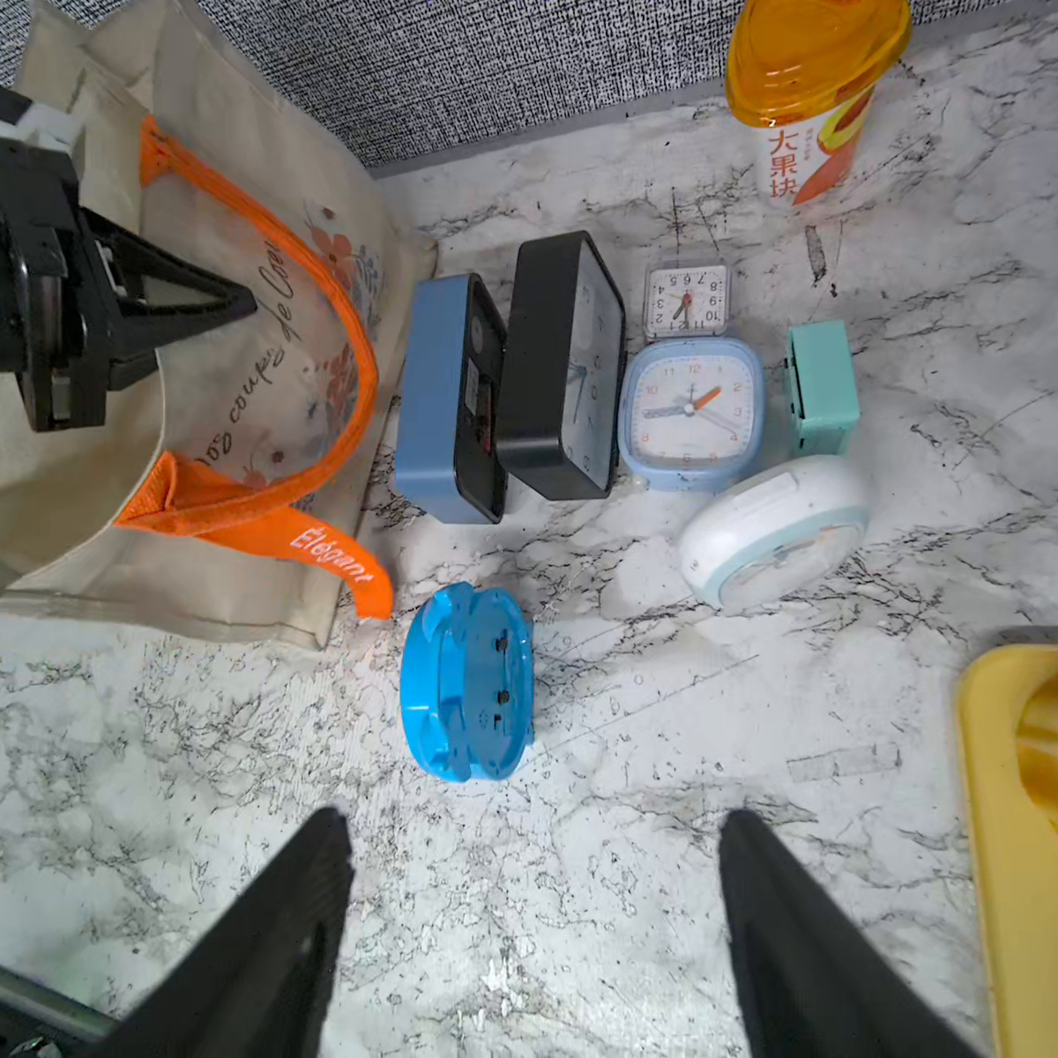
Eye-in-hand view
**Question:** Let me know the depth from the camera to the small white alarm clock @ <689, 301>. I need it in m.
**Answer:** Its depth is about 0.419 m.

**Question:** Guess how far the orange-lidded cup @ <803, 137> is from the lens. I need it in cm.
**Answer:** The depth is 37.0 cm.

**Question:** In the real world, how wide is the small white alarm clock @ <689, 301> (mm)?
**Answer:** Probably around 59 mm.

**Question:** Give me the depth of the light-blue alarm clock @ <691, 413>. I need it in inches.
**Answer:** About 15.4 in from the camera.

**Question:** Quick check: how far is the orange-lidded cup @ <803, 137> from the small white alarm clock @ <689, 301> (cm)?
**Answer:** Approximately 11.0 cm.

